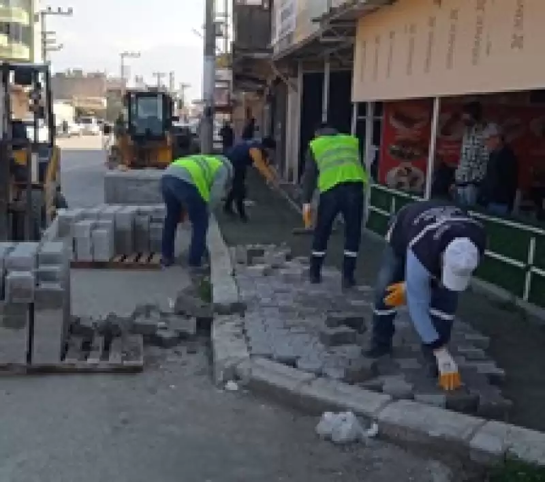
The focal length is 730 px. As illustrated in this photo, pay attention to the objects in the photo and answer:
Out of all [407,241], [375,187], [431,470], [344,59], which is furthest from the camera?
[344,59]

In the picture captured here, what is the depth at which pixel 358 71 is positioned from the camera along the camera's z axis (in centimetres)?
1186

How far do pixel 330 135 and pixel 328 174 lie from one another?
0.51 metres

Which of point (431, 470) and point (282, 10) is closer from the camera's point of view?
point (431, 470)

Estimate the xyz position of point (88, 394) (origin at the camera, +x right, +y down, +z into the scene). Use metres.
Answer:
(-1.23, 1.02, 4.89)

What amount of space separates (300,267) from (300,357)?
3.09 meters

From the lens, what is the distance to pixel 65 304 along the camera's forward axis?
5.48 metres

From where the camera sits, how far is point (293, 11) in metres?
15.2

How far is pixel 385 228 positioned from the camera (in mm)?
10539

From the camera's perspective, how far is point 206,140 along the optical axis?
65.4 ft

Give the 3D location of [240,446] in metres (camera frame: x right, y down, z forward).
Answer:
(-0.18, 1.18, 4.22)

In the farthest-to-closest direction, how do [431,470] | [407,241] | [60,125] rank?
[60,125]
[407,241]
[431,470]

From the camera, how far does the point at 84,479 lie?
3787mm

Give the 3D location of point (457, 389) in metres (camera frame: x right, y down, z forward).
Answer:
(1.18, 0.95, 4.68)

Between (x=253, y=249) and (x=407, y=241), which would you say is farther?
(x=253, y=249)

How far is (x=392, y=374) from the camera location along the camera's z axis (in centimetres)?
499

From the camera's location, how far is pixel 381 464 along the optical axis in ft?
13.3

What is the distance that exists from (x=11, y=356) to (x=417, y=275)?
9.41 ft

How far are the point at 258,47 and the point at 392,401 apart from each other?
1819cm

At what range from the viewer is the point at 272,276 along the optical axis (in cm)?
780

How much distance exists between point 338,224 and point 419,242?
7053mm

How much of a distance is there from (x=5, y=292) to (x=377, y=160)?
26.6 feet

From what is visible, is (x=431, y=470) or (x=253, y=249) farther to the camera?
(x=253, y=249)
